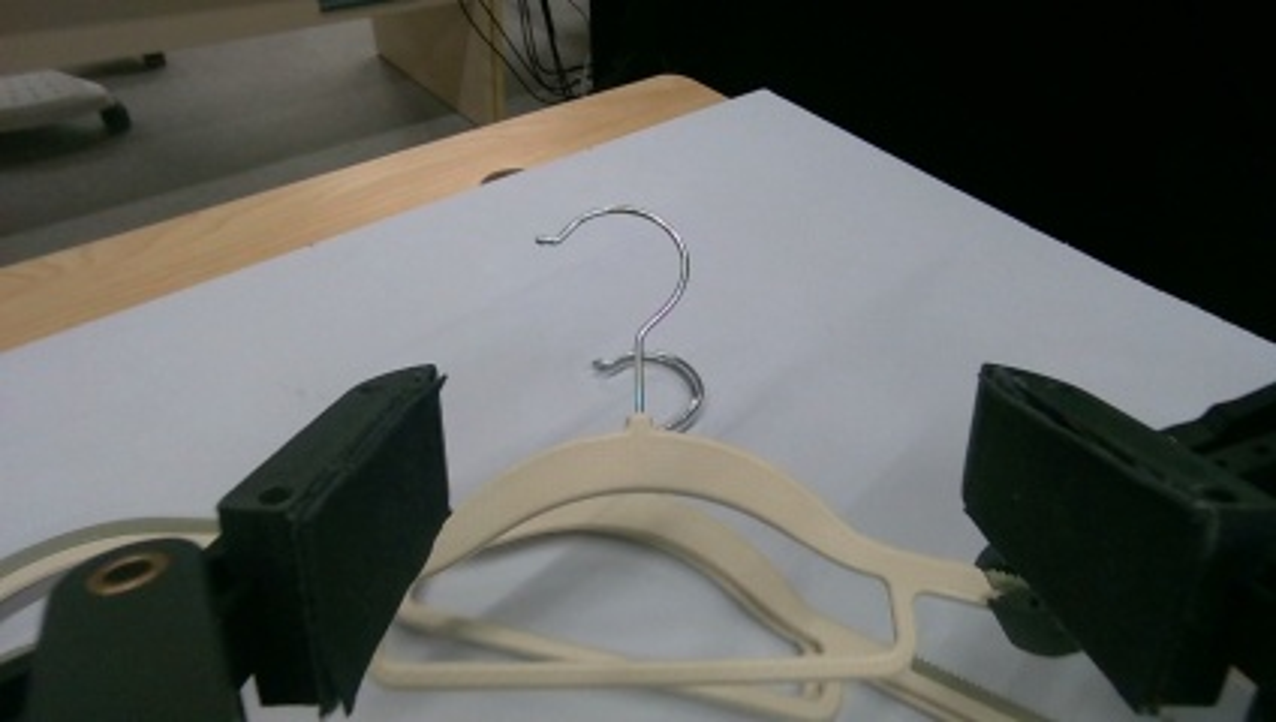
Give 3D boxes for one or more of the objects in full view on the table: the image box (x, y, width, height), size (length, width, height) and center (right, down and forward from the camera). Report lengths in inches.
1. beige clothes hanger: [421, 208, 572, 478]; [5.8, 3.5, 3.3]; [0.7, 2.7, 7.9] in

